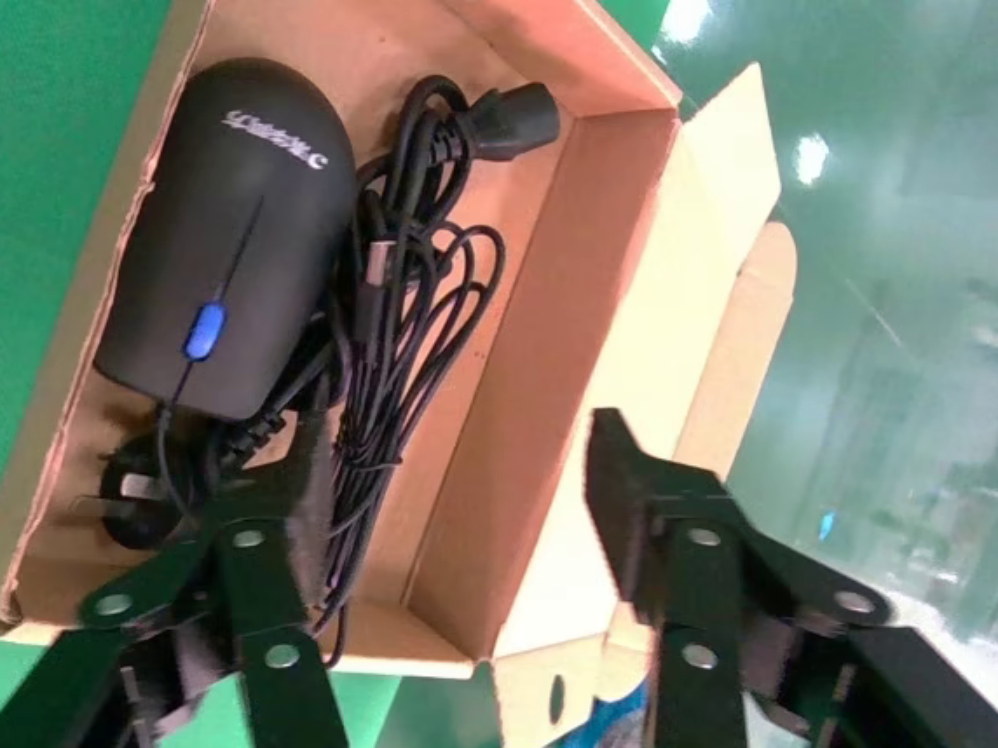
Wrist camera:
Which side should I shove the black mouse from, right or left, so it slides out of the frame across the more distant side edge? left
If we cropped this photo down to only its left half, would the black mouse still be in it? yes
